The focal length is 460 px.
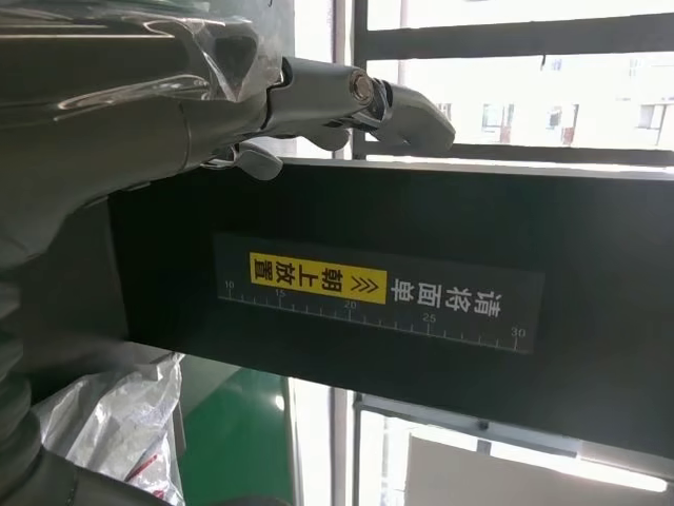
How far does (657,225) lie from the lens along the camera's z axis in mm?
184

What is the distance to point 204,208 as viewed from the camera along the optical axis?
0.883 ft

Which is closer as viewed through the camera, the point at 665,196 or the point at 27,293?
the point at 665,196

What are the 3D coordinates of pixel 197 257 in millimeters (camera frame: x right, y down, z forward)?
(-87, 3, 282)

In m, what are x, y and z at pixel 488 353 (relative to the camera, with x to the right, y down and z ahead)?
(0.076, 0.051, 0.229)

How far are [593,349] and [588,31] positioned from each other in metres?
1.917

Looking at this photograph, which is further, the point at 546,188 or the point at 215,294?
the point at 215,294

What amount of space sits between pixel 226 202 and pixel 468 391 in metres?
0.169

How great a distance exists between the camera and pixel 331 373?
0.887ft

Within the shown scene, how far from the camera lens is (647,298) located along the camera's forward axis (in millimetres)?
194

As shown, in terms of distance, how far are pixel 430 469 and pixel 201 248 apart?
108.06 inches

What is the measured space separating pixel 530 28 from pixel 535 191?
191.0 cm

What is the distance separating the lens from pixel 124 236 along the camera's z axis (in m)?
0.300

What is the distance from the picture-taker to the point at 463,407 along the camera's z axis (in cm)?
24.3

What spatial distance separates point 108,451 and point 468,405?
8.59 inches

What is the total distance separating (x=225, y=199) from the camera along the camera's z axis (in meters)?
0.262

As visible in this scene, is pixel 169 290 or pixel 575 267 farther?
pixel 169 290

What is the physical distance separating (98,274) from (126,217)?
0.144ft

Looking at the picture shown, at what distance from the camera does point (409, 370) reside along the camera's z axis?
250mm

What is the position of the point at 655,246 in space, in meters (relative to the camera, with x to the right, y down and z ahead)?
(0.132, -0.003, 0.187)

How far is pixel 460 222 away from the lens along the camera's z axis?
21.5 cm
